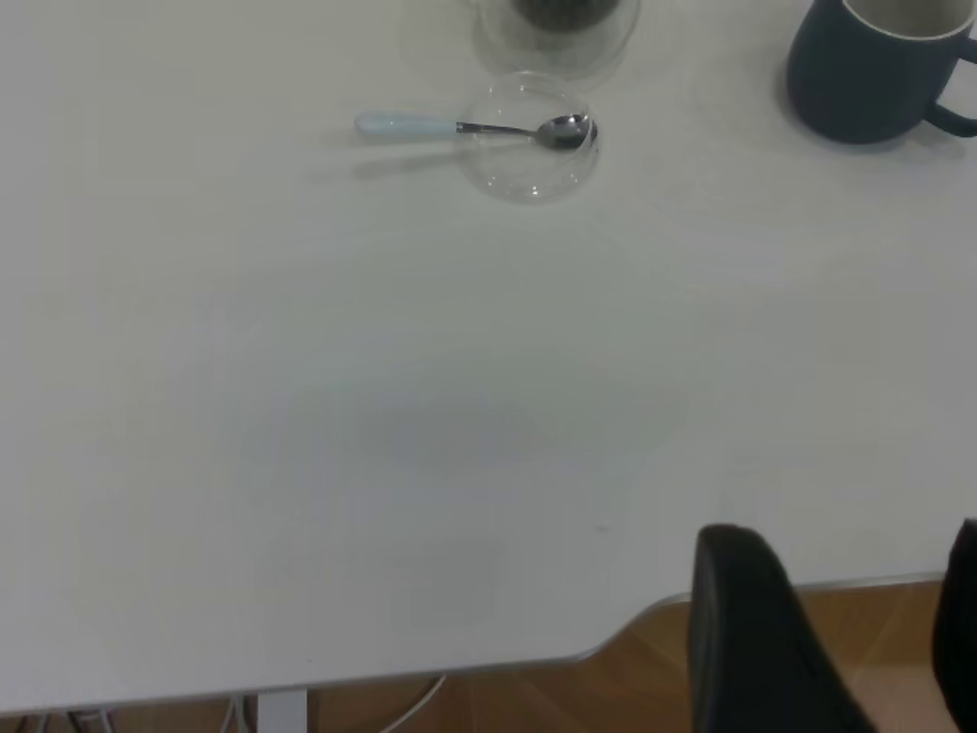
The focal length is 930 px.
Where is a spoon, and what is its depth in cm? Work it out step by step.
Location: (565, 133)
Edge pixels: (356, 129), (588, 133)
Span in the image = √((588 - 356)² + (133 - 129)²) = 232 px
Real span ≈ 14.3 cm
Distance from the camera = focal length · real span / span in the image = 930 · 14.3 / 232 = 57.3 cm
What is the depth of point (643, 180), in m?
0.570
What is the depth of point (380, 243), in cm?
54.8
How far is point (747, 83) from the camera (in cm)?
60.4
